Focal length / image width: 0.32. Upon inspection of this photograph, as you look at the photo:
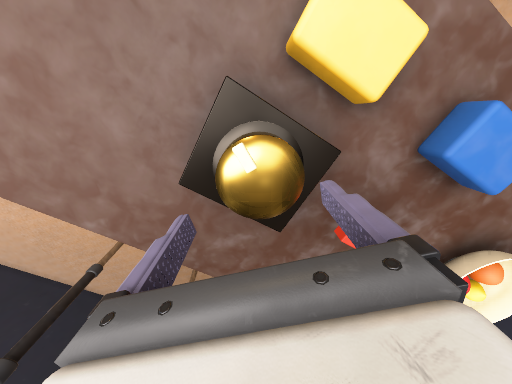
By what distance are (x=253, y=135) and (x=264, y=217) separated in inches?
3.43

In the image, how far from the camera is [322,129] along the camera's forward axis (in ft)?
0.855

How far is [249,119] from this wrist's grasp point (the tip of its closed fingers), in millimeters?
110

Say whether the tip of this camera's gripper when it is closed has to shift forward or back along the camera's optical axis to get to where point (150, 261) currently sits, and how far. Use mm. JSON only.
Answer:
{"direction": "back", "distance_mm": 48}

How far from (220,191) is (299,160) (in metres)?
0.085

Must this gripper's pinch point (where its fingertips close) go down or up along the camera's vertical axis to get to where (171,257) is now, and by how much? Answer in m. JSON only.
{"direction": "down", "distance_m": 0.028}

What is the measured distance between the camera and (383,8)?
0.170 meters

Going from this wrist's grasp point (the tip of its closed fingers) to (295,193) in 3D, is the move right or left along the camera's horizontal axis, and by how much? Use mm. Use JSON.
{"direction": "right", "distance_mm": 41}

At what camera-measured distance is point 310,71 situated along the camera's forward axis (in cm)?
23.1

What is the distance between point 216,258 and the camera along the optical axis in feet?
1.148

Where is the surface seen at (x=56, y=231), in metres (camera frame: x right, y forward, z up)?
(-1.341, 1.216, -0.265)

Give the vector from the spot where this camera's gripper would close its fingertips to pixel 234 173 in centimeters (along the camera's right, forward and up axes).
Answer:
(-2.0, 2.1, 3.1)

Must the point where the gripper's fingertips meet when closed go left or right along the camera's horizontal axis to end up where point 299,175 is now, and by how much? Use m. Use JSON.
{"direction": "right", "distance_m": 0.044}

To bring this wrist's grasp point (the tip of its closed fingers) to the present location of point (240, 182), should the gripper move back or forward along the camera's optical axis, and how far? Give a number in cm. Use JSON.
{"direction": "forward", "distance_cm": 2.5}

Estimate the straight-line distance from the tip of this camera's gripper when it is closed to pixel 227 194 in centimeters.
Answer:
4.2

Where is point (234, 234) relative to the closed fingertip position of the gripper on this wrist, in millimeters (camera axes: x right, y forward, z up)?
(-38, 177, -63)

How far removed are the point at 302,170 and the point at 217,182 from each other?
0.283 ft

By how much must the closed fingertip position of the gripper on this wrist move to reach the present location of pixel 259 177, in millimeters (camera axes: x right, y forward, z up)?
(4, 24, 28)

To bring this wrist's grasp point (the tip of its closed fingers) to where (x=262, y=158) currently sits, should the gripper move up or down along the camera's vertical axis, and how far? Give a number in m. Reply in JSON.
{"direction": "up", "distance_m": 0.045}

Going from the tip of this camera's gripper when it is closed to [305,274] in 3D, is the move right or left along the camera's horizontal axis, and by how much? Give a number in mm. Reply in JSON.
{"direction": "right", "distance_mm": 16}
